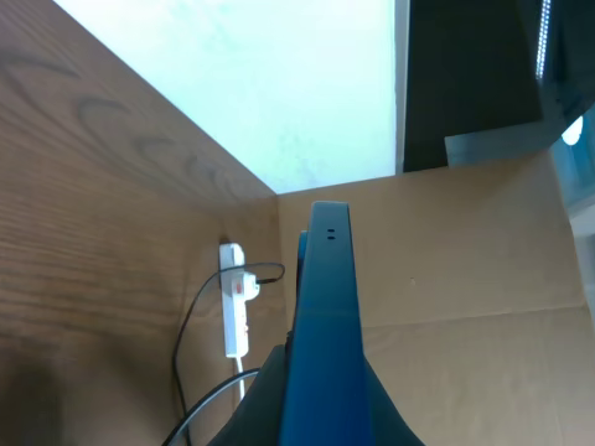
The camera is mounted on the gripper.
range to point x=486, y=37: 663 millimetres
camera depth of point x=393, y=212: 1088 millimetres
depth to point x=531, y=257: 965 millimetres
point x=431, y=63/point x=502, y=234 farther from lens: Point x=502, y=234
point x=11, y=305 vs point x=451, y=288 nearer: Point x=11, y=305
